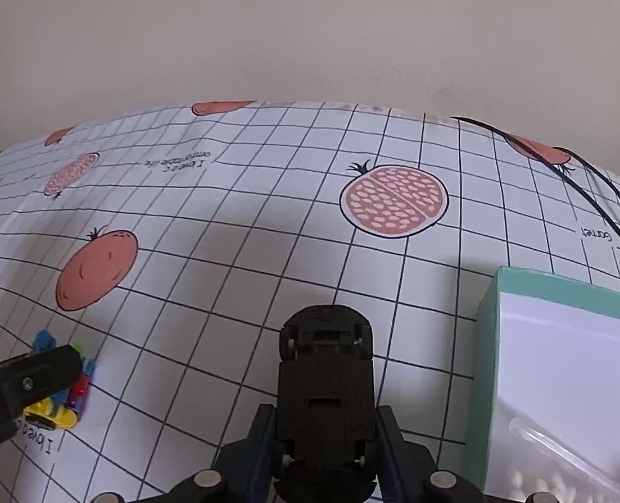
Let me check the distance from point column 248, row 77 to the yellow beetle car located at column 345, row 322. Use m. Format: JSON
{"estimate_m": null}
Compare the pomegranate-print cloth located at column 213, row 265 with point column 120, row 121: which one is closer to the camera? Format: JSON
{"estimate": "pomegranate-print cloth located at column 213, row 265"}
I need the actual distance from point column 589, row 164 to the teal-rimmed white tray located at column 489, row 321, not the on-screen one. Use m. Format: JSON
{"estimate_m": 0.23}
